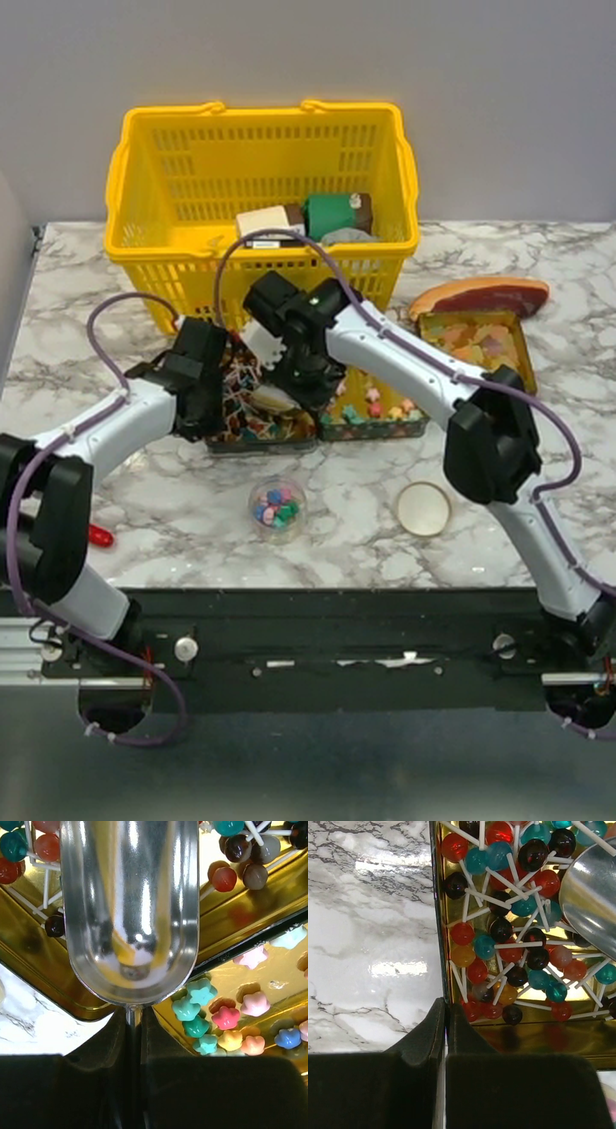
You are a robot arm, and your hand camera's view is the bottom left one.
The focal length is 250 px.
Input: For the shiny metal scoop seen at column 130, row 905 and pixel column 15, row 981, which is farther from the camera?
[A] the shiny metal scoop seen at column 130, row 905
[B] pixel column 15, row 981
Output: B
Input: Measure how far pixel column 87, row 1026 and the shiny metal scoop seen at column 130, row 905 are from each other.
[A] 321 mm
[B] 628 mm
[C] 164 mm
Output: C
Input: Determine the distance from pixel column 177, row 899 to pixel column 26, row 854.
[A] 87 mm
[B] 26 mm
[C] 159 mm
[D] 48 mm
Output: A
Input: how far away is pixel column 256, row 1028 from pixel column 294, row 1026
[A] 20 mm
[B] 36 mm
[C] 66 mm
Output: B
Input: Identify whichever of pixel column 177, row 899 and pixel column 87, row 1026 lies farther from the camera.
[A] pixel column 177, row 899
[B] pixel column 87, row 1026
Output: B
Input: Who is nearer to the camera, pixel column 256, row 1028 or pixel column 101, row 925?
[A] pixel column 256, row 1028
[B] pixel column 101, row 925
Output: B
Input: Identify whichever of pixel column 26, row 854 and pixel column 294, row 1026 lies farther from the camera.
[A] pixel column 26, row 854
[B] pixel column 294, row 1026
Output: B
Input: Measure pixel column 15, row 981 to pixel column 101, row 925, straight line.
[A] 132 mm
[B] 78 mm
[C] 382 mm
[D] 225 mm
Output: A
